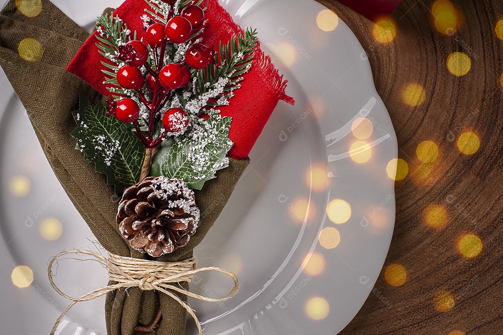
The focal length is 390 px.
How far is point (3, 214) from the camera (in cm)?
29.0
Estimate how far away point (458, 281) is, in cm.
29.7
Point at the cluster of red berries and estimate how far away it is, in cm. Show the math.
Position in the image: (162, 72)
Edge pixels: (132, 122), (194, 6)
Size in pixels = sqrt((194 - 132)^2 + (122 - 6)^2) = 132 px
Real size ≈ 7.0 cm
Distance = focal length * real size / size in pixels = 390 * 7.0 / 132 = 20.7 cm
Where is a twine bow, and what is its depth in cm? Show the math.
Position in the image: (143, 279)
Edge pixels: (49, 276), (238, 282)
Size in pixels = sqrt((238 - 49)^2 + (282 - 276)^2) = 189 px
Real size ≈ 11.3 cm
Distance = focal length * real size / size in pixels = 390 * 11.3 / 189 = 23.3 cm
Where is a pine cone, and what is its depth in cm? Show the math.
Position in the image: (158, 215)
Edge pixels: (120, 229), (194, 201)
Size in pixels = sqrt((194 - 120)^2 + (229 - 201)^2) = 79 px
Real size ≈ 4.2 cm
Distance = focal length * real size / size in pixels = 390 * 4.2 / 79 = 20.7 cm
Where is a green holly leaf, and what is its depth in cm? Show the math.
Position in the image: (108, 145)
Edge pixels: (79, 99), (136, 183)
Size in pixels = sqrt((136 - 79)^2 + (183 - 99)^2) = 102 px
Real size ≈ 5.8 cm
Distance = focal length * real size / size in pixels = 390 * 5.8 / 102 = 22.2 cm
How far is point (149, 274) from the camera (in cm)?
23.2
